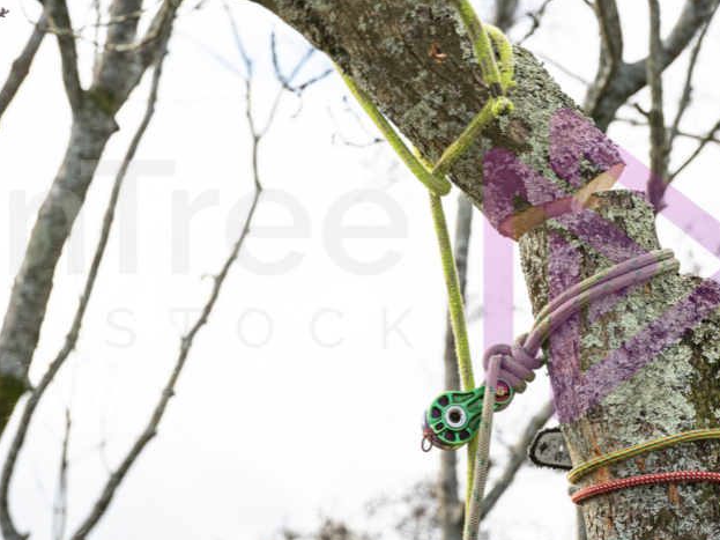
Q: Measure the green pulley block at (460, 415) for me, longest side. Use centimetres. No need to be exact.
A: 10 cm.
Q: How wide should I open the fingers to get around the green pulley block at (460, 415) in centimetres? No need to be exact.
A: 5 cm.
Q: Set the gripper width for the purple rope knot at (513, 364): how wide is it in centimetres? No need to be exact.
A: 5 cm.
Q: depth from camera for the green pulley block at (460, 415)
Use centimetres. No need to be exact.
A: 100 cm.
